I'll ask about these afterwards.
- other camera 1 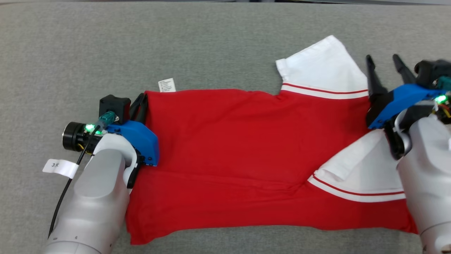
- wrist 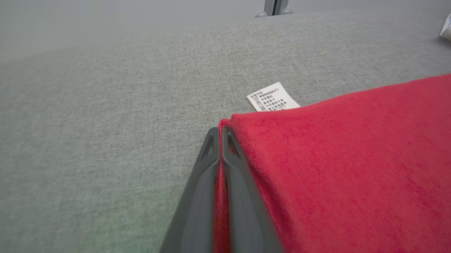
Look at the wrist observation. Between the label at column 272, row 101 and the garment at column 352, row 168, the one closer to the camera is the garment.
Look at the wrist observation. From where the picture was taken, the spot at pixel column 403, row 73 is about 0.131m away.
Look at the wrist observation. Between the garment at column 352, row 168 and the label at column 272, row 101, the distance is 0.061m.
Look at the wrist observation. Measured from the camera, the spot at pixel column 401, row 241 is 0.070m away.
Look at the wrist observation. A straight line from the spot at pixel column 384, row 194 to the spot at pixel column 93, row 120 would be 0.182m long.
